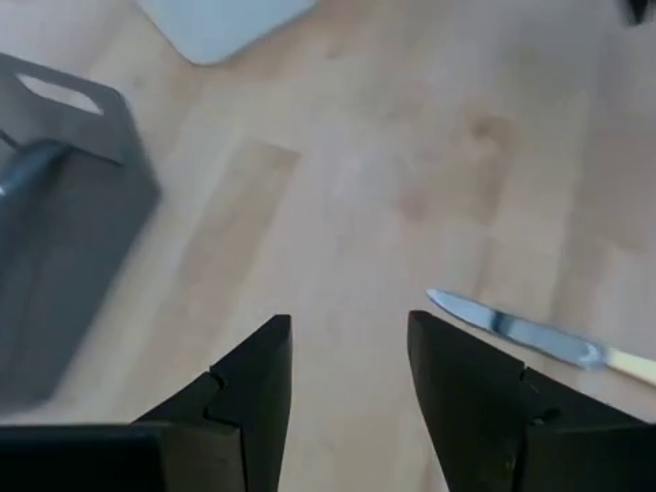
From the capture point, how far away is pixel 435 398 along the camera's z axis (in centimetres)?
8.9

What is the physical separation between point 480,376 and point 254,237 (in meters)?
0.239

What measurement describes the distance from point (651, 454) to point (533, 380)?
0.031m

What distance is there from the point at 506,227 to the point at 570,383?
4.09 inches

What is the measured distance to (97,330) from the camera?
27.2 centimetres

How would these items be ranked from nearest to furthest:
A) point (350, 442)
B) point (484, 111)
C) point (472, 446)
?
1. point (472, 446)
2. point (350, 442)
3. point (484, 111)

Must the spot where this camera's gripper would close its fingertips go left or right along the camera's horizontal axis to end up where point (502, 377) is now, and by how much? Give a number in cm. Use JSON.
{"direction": "right", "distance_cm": 2.4}

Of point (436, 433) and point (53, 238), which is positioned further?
point (53, 238)

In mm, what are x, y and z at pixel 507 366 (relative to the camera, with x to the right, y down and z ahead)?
(30, 20, 76)

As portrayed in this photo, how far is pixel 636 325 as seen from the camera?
283 millimetres

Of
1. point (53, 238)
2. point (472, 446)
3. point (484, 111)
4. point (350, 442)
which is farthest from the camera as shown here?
point (484, 111)

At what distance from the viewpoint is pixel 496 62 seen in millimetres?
356

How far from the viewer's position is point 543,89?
348 mm

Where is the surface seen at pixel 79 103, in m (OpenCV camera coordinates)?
(-0.161, -0.093, 0.277)

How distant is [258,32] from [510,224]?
245mm

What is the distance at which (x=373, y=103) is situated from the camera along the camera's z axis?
34.0cm

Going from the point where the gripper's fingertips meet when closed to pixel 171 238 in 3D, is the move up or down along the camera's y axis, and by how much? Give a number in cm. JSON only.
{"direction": "up", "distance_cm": 2.5}

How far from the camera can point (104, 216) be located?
0.984 feet

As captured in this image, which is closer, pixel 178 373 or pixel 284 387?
pixel 284 387

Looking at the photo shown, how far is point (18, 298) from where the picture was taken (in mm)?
277

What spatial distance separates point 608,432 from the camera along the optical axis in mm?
45

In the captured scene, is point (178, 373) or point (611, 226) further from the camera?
point (611, 226)

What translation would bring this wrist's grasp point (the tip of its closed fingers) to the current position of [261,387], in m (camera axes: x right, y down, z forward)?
(-0.015, 0.002, -0.040)

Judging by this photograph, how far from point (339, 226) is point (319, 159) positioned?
0.054m

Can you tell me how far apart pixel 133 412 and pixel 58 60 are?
11.33 inches

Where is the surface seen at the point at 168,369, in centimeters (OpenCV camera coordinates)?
(-9.8, 7.6, 26.4)

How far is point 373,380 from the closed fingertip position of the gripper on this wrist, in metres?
0.169
